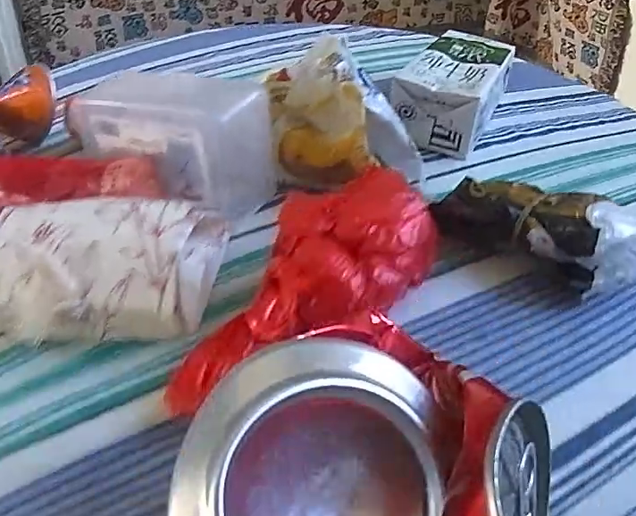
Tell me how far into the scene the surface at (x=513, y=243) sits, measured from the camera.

About 19.6 cm

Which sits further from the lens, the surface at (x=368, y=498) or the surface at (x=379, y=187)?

The surface at (x=379, y=187)

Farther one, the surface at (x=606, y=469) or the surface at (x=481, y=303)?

The surface at (x=481, y=303)

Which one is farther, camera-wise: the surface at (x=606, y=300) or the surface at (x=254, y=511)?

The surface at (x=606, y=300)

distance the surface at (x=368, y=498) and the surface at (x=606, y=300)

About 14.8 cm

